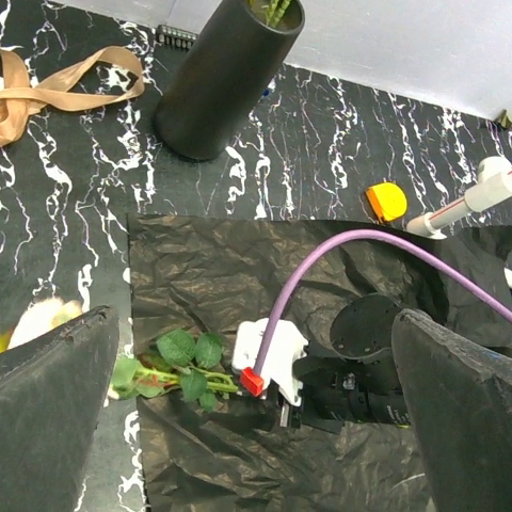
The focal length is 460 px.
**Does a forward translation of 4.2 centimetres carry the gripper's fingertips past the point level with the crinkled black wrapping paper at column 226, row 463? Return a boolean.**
false

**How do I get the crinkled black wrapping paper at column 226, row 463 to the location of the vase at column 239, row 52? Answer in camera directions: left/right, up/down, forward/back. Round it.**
right 2 centimetres; up 40 centimetres; back 5 centimetres

